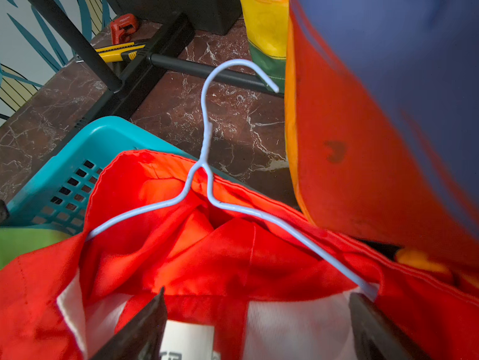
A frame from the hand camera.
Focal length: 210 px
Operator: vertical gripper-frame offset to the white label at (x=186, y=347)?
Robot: Target offset 3.2cm down.
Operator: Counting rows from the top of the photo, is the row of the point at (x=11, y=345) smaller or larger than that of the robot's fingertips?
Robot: The row number is larger for the point at (x=11, y=345).
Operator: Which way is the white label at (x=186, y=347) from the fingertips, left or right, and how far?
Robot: My estimate is 3.7cm left.
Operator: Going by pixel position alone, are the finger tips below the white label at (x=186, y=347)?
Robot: No.
